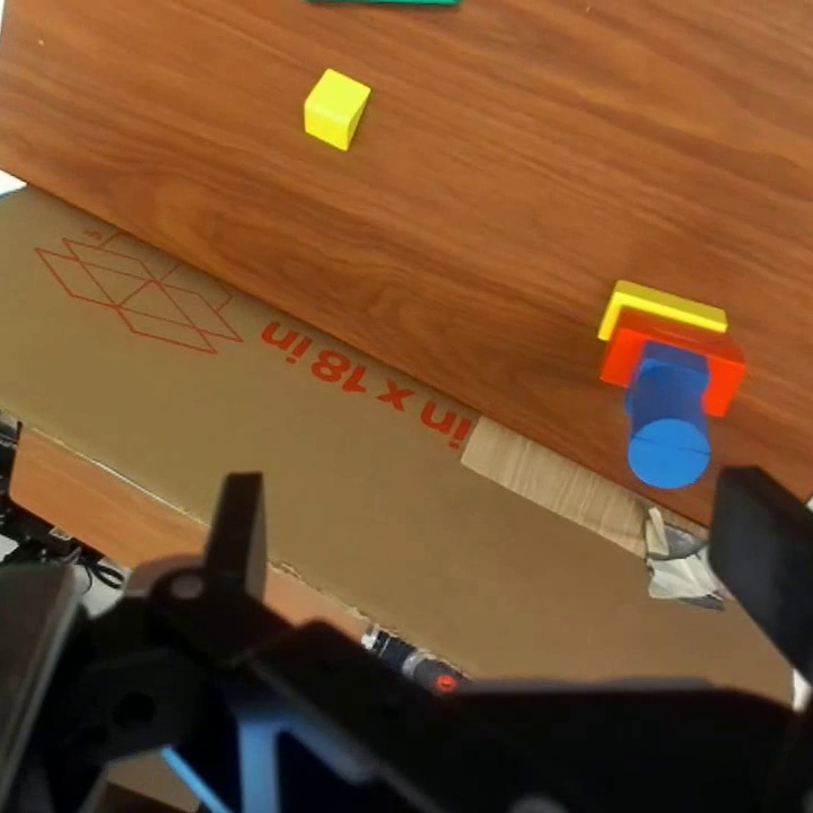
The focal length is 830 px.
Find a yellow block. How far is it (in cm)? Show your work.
Location: (339, 94)
Opposite edges: (320, 139), (348, 77)
Apparent size = √((348 − 320)² + (139 − 77)²) = 68 px
Physical size ≈ 3.9 cm
Distance = focal length × physical size ÷ apparent size = 830 × 3.9 ÷ 68 = 47.6 cm
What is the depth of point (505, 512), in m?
0.51
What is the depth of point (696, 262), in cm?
46.1
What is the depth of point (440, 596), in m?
0.45
